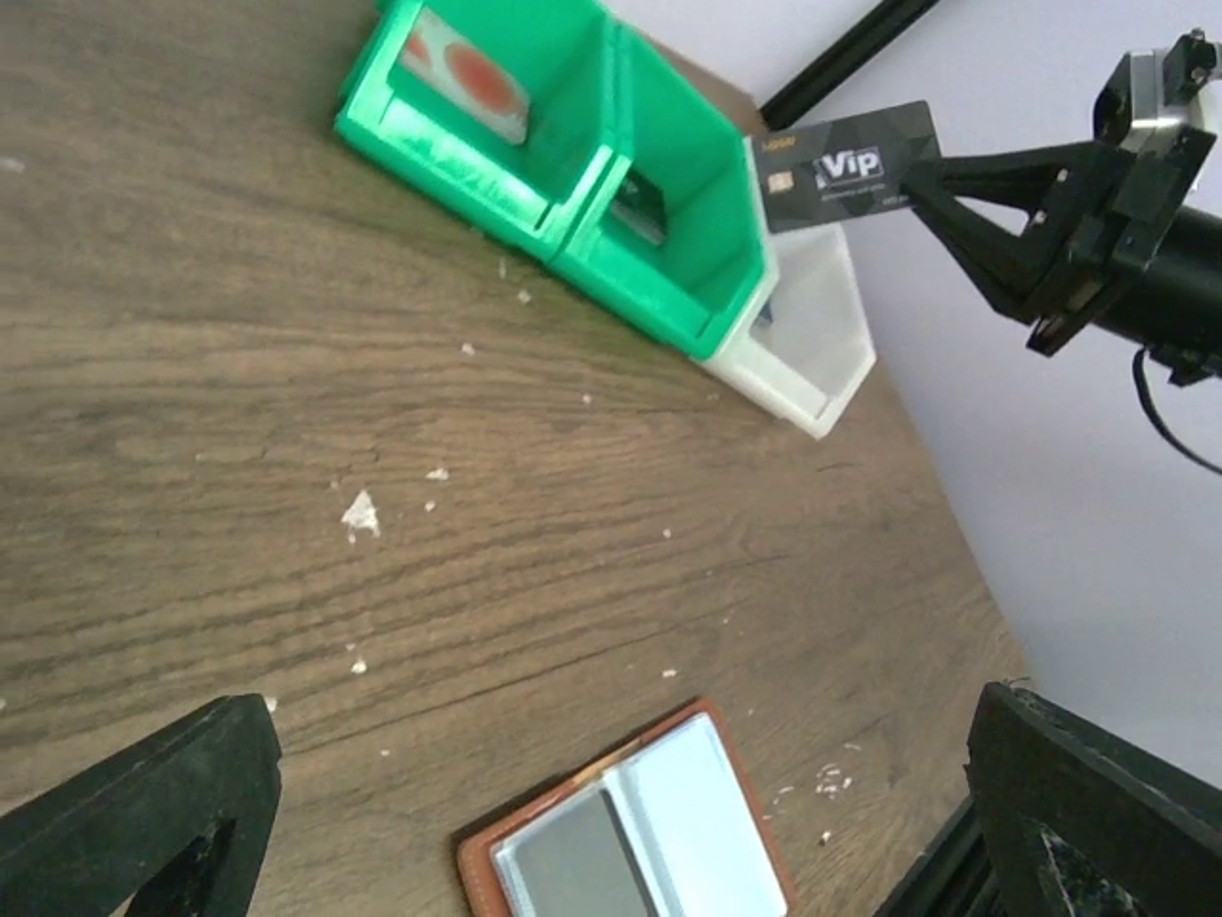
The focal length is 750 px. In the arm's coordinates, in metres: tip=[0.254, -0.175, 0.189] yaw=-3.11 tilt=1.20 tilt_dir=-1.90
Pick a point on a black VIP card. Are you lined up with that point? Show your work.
Black VIP card: at (833, 170)
Spot straight below the gripper: (190, 876)
Error right in the image: about 0.149 m
Error up in the image: about 0.293 m
Image right, in the arm's axes = (cos(yaw), sin(yaw)) = (cos(-3.11), sin(-3.11)) = (-1.000, -0.032)
Image up, in the arm's axes = (-sin(yaw), cos(yaw)) = (0.032, -1.000)
Move = error right * image right + error up * image up = 0.149 * (-1.000, -0.032) + 0.293 * (0.032, -1.000) = (-0.140, -0.298) m
New position = tip + move = (0.254, -0.175) + (-0.140, -0.298) = (0.114, -0.473) m
Distance to move = sqrt((-0.140)^2 + (-0.298)^2) = 0.329 m
Lined up (within 0.02 m)? 0.329 >= 0.02, so no
